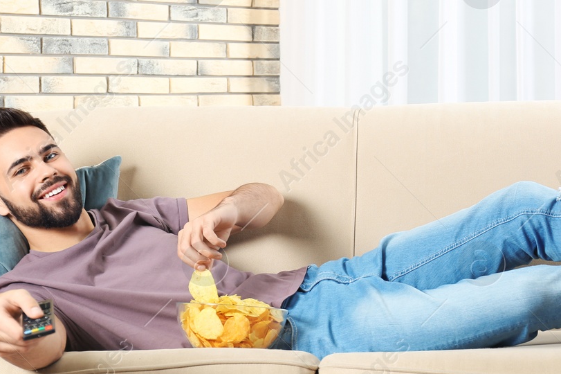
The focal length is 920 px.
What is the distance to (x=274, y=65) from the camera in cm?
390

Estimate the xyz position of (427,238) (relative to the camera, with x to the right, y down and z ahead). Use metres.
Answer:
(0.30, 0.11, 1.87)

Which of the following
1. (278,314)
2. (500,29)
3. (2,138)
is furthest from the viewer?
(500,29)

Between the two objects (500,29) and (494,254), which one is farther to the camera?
(500,29)

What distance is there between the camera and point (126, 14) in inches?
135

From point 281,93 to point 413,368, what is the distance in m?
2.51

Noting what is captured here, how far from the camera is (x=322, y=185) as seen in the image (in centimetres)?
215

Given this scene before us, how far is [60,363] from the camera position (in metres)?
1.54

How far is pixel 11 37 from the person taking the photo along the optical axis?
3165 millimetres

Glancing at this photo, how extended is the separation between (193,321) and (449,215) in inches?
24.4

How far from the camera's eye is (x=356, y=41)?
11.7 feet

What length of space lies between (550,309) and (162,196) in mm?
990

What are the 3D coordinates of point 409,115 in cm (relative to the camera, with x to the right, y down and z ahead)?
(31, -17, 216)

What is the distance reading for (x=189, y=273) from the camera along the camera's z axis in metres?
1.93

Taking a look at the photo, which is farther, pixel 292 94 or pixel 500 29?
pixel 292 94

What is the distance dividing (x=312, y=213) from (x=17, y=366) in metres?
0.82

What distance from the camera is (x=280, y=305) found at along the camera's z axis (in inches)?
73.9

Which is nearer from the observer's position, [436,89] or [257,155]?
[257,155]

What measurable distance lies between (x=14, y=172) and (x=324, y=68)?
1.92m

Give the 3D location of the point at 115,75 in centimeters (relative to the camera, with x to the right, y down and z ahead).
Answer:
(-61, -41, 342)

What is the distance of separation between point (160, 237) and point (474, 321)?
2.32ft

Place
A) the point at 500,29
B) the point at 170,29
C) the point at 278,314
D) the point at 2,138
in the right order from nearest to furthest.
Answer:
the point at 278,314 → the point at 2,138 → the point at 500,29 → the point at 170,29

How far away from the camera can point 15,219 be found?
2.01 m
